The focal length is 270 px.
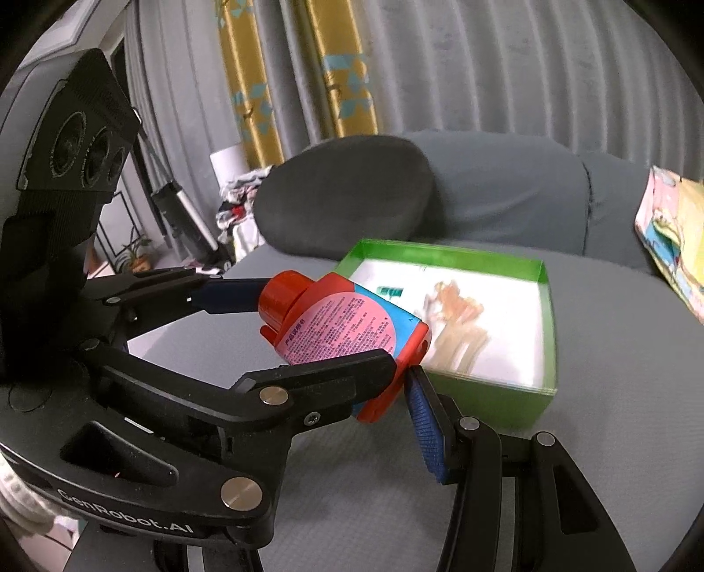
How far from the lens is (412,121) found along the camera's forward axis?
796mm

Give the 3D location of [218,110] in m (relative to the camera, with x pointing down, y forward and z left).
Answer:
(-0.948, 0.988, 0.651)

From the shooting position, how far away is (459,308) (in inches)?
12.19

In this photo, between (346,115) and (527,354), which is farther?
(346,115)

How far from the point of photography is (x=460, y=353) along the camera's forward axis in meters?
0.268

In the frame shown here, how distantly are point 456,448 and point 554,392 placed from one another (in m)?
0.155

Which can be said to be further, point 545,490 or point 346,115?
point 346,115

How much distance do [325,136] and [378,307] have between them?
103.8 cm

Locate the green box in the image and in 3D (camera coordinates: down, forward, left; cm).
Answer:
(440, 255), at (-6.1, 35.0, -12.2)

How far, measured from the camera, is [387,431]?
23.7 cm

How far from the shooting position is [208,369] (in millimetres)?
336

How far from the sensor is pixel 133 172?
155.2 cm

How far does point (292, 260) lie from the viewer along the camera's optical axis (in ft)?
1.754

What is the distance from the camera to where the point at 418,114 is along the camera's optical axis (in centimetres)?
77.2

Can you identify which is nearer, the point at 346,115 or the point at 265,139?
the point at 346,115

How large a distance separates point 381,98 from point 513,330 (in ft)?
3.043

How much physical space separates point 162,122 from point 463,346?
1.892 m

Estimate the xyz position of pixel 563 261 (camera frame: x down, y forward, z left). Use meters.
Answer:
(-0.073, 0.388, -0.399)
